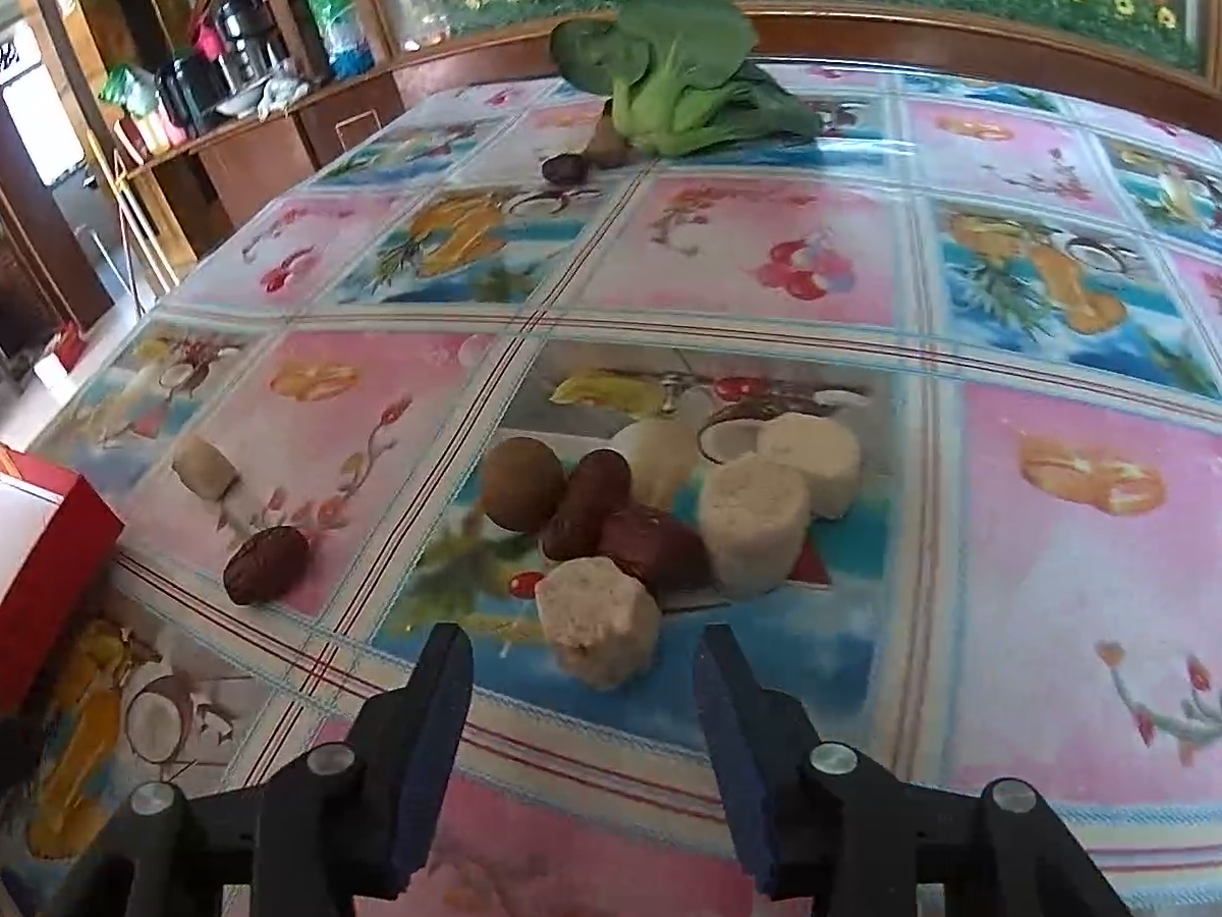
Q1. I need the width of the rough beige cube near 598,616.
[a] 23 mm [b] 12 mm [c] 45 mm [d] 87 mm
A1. [a]

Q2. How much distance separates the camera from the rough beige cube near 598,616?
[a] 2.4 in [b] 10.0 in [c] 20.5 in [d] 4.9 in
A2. [d]

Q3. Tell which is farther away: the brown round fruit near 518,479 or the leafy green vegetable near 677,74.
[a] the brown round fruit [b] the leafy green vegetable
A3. [b]

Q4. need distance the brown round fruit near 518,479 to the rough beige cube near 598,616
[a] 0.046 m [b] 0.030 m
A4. [a]

